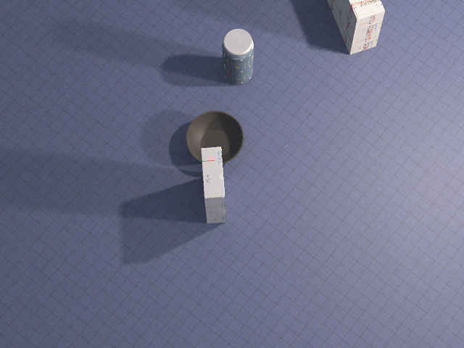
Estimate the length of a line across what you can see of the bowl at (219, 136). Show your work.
Physical size ≈ 11.8 cm
Edges: (186, 133), (244, 140)
Size in pixels = sqrt((244 - 186)^2 + (140 - 133)^2) = 58 px
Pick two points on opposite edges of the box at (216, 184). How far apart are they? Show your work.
Physical size ≈ 3.7 cm
Edges: (204, 185), (223, 184)
Size in pixels = sqrt((223 - 204)^2 + (185 - 184)^2) = 19 px
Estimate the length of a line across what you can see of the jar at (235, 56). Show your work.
Physical size ≈ 5.9 cm
Edges: (222, 56), (252, 56)
Size in pixels = 252 - 222 = 30 px
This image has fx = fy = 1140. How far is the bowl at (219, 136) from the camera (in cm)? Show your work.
Depth = focal length * physical size / size in pixels = 1140 * 11.8 / 58 = 231.9 cm
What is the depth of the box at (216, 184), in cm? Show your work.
Depth = focal length * physical size / size in pixels = 1140 * 3.7 / 19 = 222.0 cm
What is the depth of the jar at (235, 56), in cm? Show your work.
Depth = focal length * physical size / size in pixels = 1140 * 5.9 / 30 = 224.2 cm
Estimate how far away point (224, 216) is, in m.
2.249
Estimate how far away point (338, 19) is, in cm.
240.4
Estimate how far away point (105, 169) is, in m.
2.329
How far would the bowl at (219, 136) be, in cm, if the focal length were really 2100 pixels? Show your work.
Depth = focal length * physical size / size in pixels = 2100 * 11.8 / 58 = 427.2 cm
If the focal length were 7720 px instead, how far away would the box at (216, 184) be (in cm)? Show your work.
Depth = focal length * physical size / size in pixels = 7720 * 3.7 / 19 = 1503.4 cm
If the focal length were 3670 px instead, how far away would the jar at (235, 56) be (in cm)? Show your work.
Depth = focal length * physical size / size in pixels = 3670 * 5.9 / 30 = 721.8 cm
